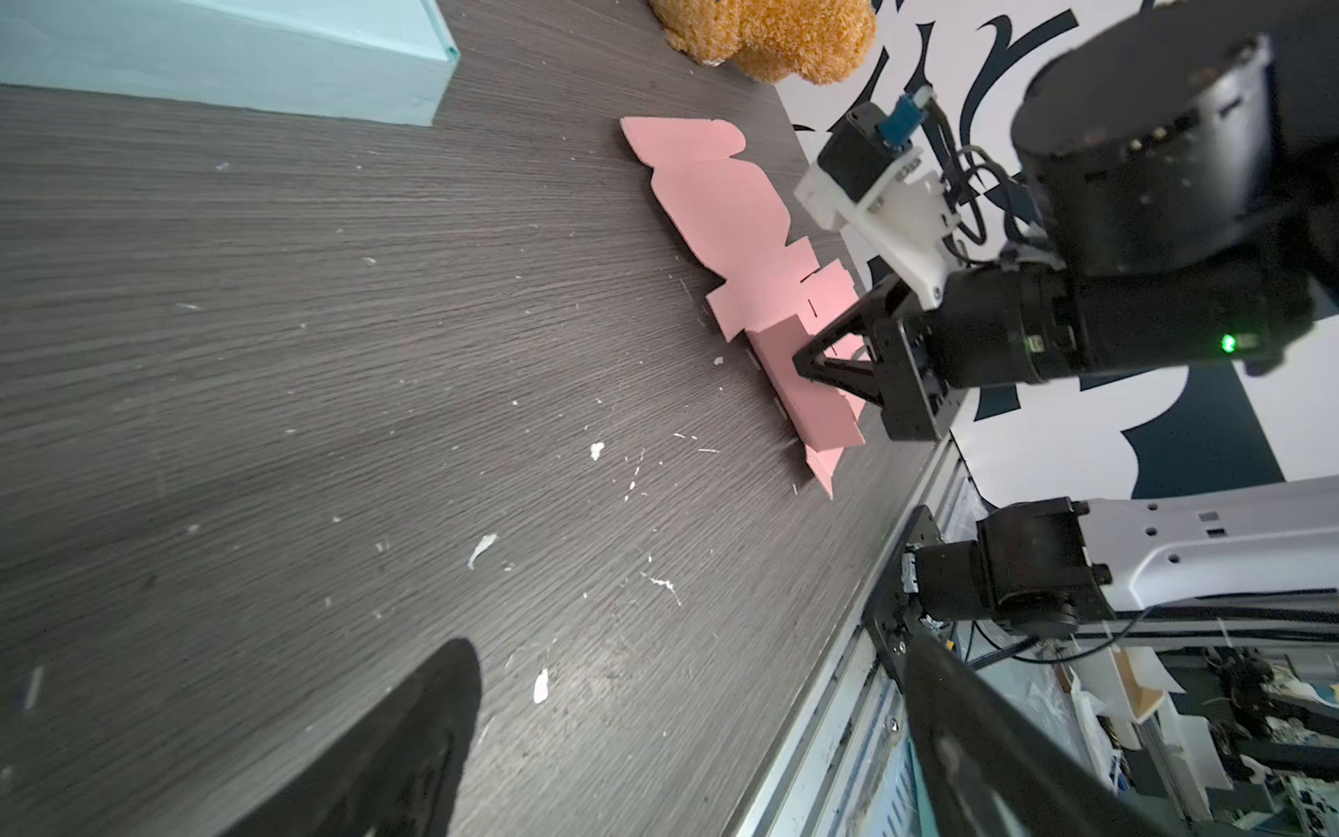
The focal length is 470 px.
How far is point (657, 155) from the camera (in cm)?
38.1
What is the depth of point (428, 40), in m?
0.212
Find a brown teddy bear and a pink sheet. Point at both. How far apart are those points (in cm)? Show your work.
Brown teddy bear: pixel (811, 39), depth ≈ 43.4 cm
Pink sheet: pixel (778, 298), depth ≈ 43.9 cm
Difference across the image ≈ 22.5 cm
Depth difference = 43.9 - 43.4 = 0.5 cm
Straight-line distance = √(difference across the image² + depth difference²) = √(22.5² + 0.5²) = 22.5 cm
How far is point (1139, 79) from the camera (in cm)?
13.4
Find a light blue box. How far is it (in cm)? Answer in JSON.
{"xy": [360, 59], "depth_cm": 19.6}
